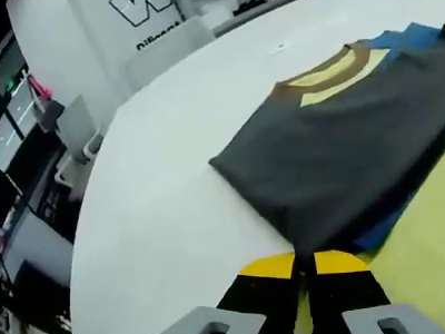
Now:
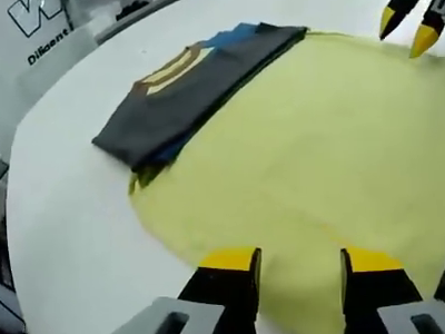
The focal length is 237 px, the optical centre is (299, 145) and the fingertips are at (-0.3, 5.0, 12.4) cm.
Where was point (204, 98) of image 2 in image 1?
[420, 129]
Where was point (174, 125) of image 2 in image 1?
[381, 168]
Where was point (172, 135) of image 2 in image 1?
[382, 188]
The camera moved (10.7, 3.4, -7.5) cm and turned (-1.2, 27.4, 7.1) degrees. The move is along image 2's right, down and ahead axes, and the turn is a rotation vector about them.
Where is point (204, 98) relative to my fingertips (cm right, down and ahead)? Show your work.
In image 1: (420, 129)
Lens distortion: too large to triangulate
Depth ~ 24.7 cm
Right of the camera ~ -10.8 cm
Down from the camera ~ -5.3 cm
Offset = (right, down, depth) - fingertips = (-10.8, -5.3, 24.7) - (-0.3, 5.0, 12.4) = (-10.5, -10.3, 12.3) cm
Would closing now pinch that exact spot? no
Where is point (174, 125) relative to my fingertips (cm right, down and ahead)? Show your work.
In image 1: (381, 168)
Lens distortion: too large to triangulate
Depth ~ 21.9 cm
Right of the camera ~ -13.0 cm
Down from the camera ~ -2.1 cm
Offset = (right, down, depth) - fingertips = (-13.0, -2.1, 21.9) - (-0.3, 5.0, 12.4) = (-12.7, -7.1, 9.5) cm
Would closing now pinch that exact spot? no
